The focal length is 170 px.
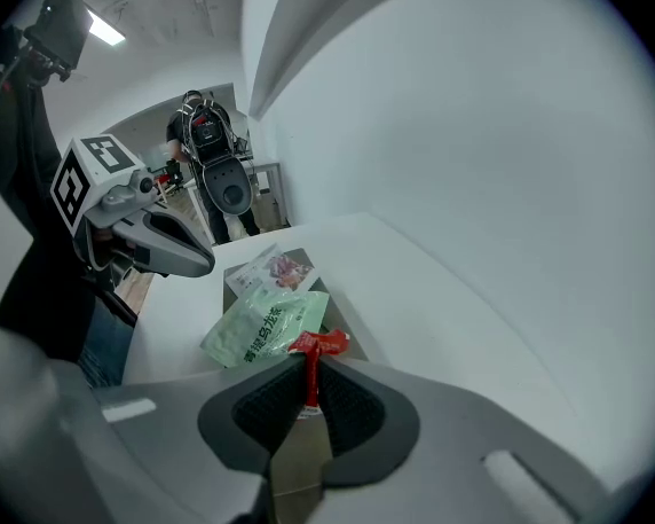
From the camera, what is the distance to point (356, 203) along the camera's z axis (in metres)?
0.58

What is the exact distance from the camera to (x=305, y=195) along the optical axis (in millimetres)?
1124

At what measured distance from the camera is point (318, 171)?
80.6 centimetres

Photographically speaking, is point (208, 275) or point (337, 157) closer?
point (208, 275)

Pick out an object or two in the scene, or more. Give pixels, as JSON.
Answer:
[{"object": "small red packet", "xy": [320, 346]}]

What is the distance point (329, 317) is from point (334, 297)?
0.10 m

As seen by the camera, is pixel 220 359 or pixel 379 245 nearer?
pixel 220 359

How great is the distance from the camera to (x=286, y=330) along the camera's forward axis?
5.32 inches

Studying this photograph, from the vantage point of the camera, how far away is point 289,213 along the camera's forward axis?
1.92m

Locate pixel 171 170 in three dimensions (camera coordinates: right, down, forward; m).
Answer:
(-3.890, -2.377, 3.117)

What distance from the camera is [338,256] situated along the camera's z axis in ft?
1.13

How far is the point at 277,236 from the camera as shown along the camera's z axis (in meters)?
0.41

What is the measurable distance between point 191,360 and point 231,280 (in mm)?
134

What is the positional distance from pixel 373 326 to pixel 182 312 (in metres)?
0.31

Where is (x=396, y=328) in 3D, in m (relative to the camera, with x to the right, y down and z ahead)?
(0.095, 0.089, 0.219)

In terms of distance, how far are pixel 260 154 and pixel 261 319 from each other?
353.9 cm

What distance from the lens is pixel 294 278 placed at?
0.627 ft

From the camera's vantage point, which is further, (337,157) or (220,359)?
(337,157)
